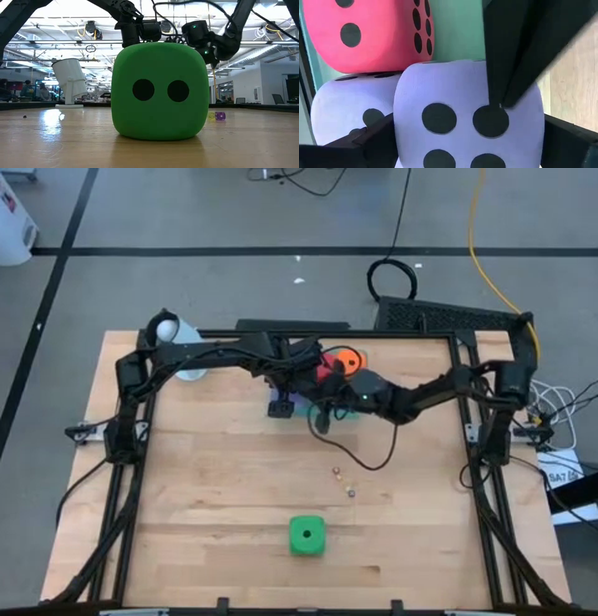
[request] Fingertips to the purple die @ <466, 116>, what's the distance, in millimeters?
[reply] 35
